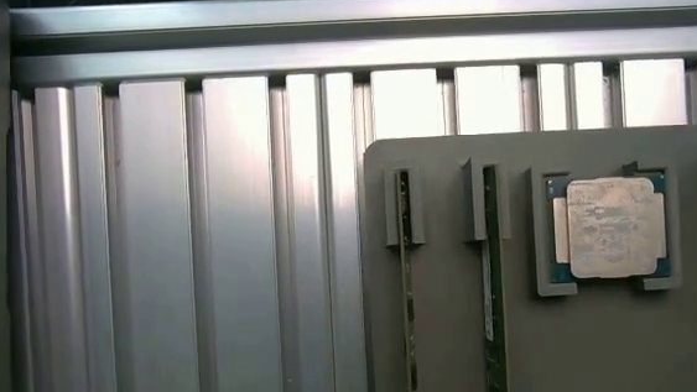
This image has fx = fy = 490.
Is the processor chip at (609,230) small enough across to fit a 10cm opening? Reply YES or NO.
YES
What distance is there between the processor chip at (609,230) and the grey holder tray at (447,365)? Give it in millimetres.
About 93mm, straight-line.
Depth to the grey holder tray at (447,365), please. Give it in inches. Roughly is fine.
Depth: 9in.
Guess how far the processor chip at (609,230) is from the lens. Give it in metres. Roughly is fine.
0.21m from the camera.
